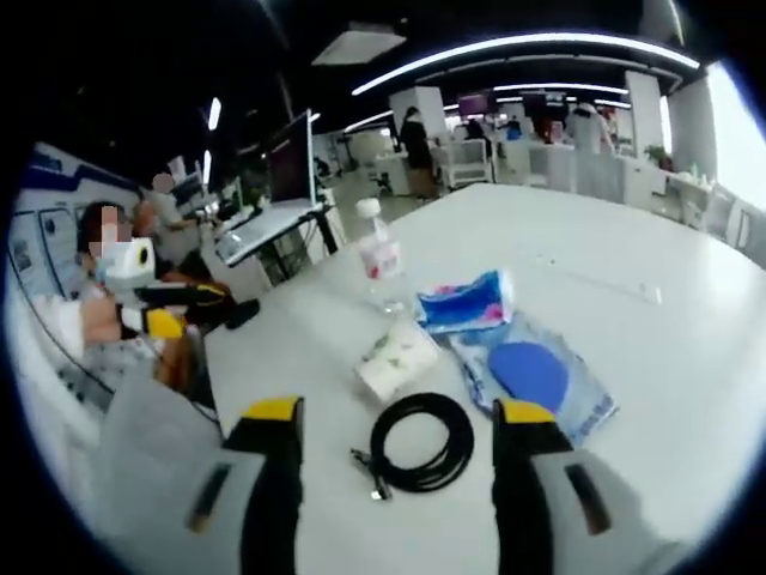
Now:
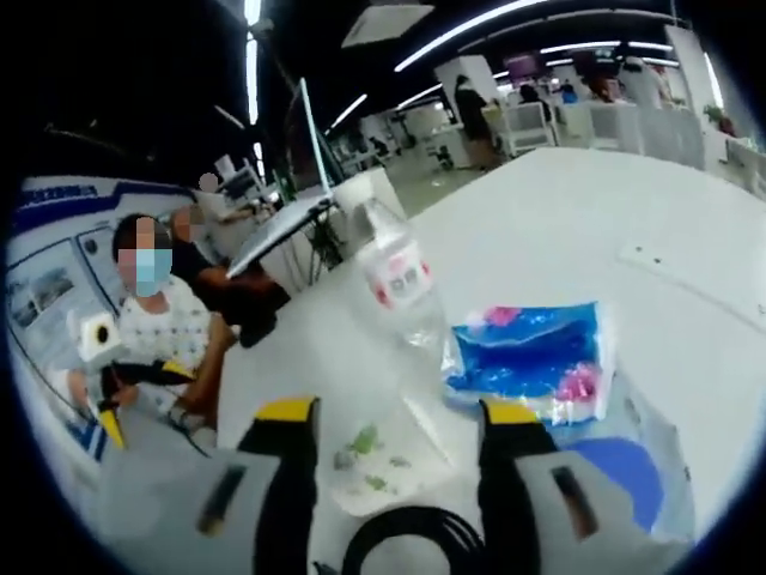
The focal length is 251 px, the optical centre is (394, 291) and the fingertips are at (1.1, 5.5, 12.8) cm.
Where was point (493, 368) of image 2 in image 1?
[444, 313]
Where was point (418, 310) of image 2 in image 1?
[395, 283]
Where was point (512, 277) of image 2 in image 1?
[450, 271]
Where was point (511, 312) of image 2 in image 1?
[451, 288]
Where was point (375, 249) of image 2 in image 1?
[375, 241]
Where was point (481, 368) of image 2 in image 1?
[437, 314]
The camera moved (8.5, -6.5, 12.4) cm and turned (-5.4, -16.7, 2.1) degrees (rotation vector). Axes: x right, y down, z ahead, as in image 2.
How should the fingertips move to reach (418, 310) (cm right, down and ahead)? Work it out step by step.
Match in image 1: (395, 283)
Lens distortion: small
Corrected for the turn = (395, 283) rotated by (5.4, 16.7, -2.1) degrees = (470, 257)
Parallax in y = 257 - 310 = -53 px
Pixels from centre = 257 - 291 = -34 px
Depth = (focal length * move down - pixels from centre * move ahead) / parallax = (251 * (-6.5) - (-34) * 12.4) / (-53) = (-1631.5 - (-421.6)) / (-53) = -1209.9 / (-53) = 22.8 cm
Right of the camera = (x - centre x) * depth / focal length = (418 - 394) * 22.8 / 251 = 2.2 cm
Down from the camera = (y - centre y) * depth / focal length = (310 - 291) * 22.8 / 251 = 1.7 cm
From the fingertips = (right, down, depth) - fingertips = (2.2, 1.7, 22.8) - (1.1, 5.5, 12.8) = (1.1, -3.8, 10.0) cm
Between the fingers? no
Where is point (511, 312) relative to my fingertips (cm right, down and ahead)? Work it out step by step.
Match in image 1: (451, 288)
Lens distortion: small
Corrected for the turn = (451, 288) rotated by (5.4, 16.7, -2.1) degrees = (536, 258)
Parallax in y = 258 - 312 = -54 px
Pixels from centre = 258 - 291 = -33 px
Depth = (focal length * move down - pixels from centre * move ahead) / parallax = (251 * (-6.5) - (-33) * 12.4) / (-54) = (-1631.5 - (-409.2)) / (-54) = -1222.3 / (-54) = 22.6 cm
Right of the camera: about 11.5 cm
Down from the camera: about 2.0 cm
From the fingertips = (right, down, depth) - fingertips = (11.5, 2.0, 22.6) - (1.1, 5.5, 12.8) = (10.4, -3.5, 9.8) cm
Between the fingers? no
